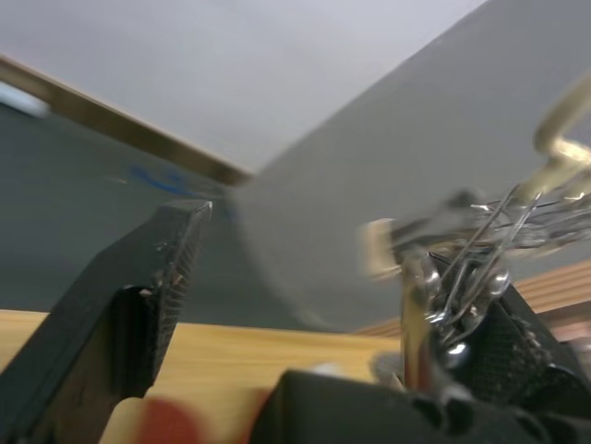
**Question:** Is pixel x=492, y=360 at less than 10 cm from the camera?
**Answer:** yes

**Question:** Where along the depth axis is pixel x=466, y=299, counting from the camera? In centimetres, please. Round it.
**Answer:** 7 cm

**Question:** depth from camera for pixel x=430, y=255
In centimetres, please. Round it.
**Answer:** 8 cm

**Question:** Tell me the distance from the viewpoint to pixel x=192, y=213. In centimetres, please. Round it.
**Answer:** 9 cm

